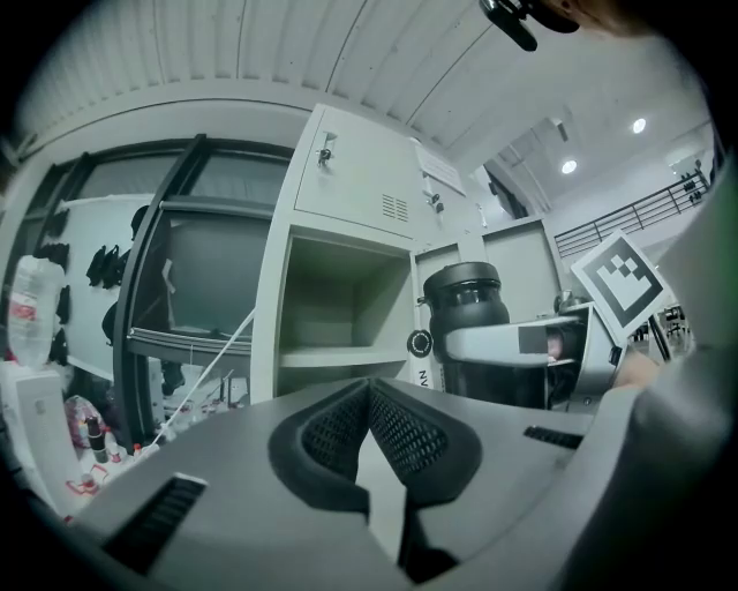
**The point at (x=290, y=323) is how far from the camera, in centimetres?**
Around 61.2 cm

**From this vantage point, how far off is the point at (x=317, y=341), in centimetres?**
Around 64.0 cm

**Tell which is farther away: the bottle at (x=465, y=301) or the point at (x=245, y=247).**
The point at (x=245, y=247)

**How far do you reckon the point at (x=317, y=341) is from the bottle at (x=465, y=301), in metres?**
Around 0.599 m

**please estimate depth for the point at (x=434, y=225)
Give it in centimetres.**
Around 43.3 cm

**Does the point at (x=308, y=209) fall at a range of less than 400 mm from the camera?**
Yes

